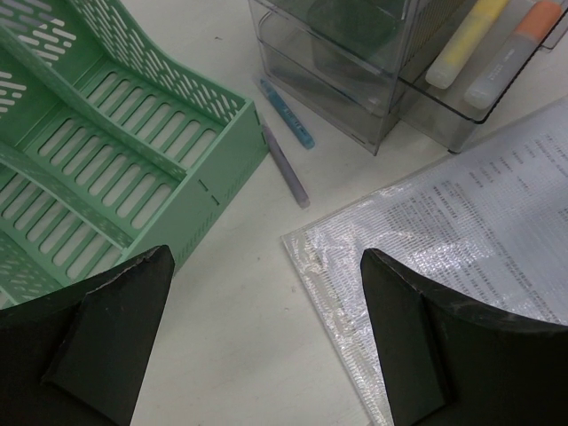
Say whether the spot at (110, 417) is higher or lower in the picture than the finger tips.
lower
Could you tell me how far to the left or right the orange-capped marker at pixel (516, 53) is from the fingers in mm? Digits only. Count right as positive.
+208
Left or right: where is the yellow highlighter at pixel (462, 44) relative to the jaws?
right
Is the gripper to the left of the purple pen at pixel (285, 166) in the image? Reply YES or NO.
YES
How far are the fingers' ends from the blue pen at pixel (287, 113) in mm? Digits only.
268
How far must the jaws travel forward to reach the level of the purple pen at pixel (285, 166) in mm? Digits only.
187
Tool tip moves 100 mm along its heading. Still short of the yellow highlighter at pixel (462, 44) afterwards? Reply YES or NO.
YES
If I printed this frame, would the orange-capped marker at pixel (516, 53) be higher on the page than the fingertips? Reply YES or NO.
YES
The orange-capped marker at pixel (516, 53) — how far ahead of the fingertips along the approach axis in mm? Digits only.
215
